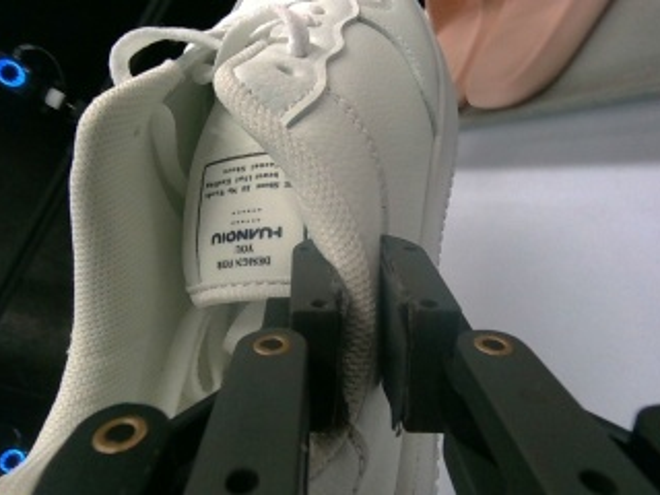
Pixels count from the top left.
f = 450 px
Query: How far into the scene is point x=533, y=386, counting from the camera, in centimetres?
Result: About 6.1 centimetres
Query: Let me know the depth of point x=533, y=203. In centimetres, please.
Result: About 31.1 centimetres
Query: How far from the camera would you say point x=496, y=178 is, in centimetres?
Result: About 35.3 centimetres
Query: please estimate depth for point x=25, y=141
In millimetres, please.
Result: About 1054 millimetres
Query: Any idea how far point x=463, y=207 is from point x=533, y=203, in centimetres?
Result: About 6.7 centimetres
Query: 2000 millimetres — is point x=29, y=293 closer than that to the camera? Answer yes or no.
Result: Yes
